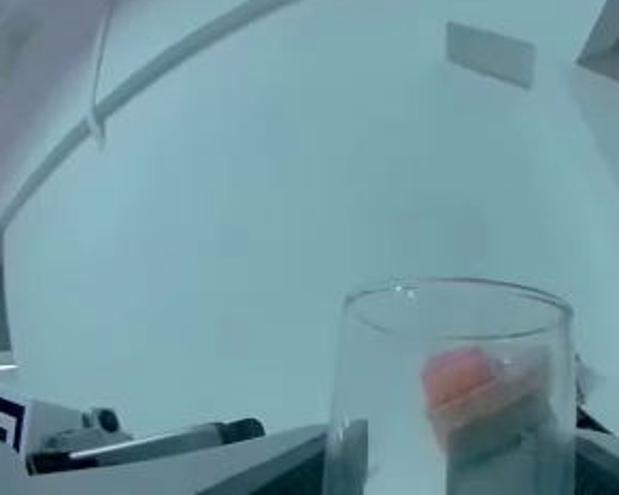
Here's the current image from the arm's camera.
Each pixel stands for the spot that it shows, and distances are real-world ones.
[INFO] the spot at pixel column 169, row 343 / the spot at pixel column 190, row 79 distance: 833 millimeters
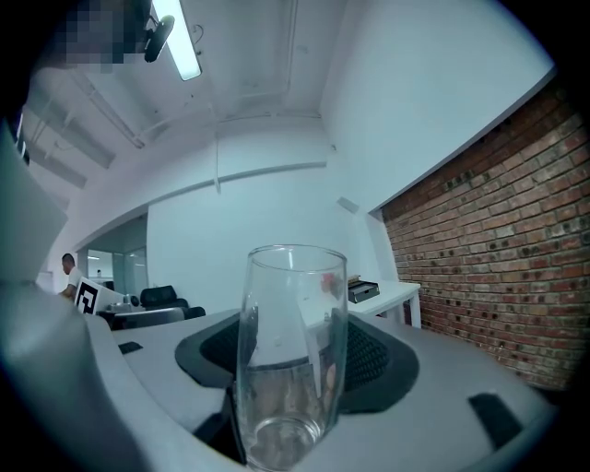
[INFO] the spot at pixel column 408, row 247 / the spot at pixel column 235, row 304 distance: 1618 millimeters
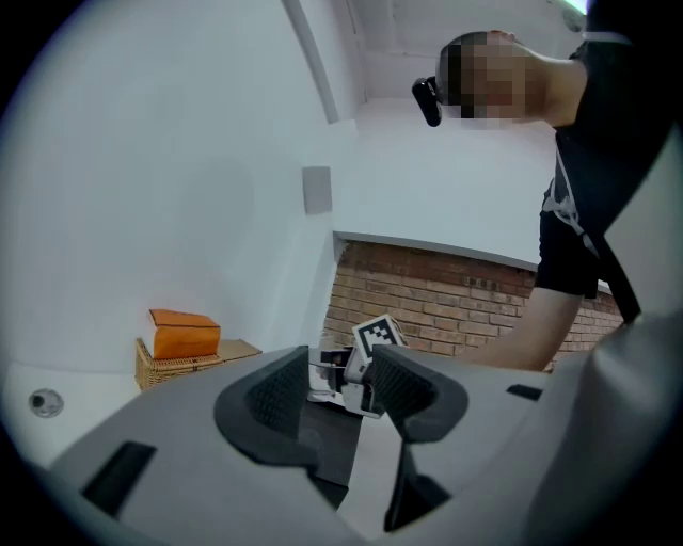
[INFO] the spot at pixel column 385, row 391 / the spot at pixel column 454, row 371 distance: 52 millimeters
